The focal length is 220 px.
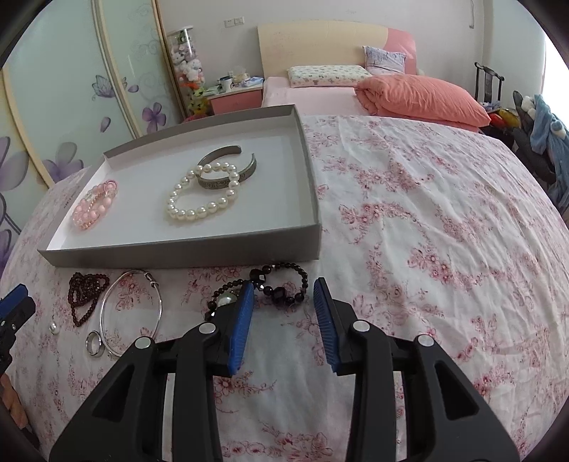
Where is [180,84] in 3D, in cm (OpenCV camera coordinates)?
(-94.3, -133.7, 150.7)

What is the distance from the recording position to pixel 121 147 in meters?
0.261

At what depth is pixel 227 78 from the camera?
152.5 centimetres

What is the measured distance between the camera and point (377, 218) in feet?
0.514

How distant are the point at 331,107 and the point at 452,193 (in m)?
1.101

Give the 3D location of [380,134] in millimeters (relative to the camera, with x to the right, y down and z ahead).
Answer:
(125, -125, 246)

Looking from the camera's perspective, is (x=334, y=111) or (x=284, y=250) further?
(x=334, y=111)

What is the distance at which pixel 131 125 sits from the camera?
1117mm

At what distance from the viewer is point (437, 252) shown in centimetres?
13.1

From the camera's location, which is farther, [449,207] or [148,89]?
[148,89]

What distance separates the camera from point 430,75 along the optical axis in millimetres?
1479

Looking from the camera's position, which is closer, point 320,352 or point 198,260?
point 320,352

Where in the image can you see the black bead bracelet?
(281, 284)

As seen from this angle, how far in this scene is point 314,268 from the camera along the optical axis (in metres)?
0.137

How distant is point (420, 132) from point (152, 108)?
184.6 centimetres

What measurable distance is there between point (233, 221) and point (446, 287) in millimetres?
163

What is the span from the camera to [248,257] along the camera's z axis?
0.132 metres

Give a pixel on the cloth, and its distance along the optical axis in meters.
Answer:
[426, 220], 0.150 meters

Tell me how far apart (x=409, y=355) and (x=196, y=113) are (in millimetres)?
2176
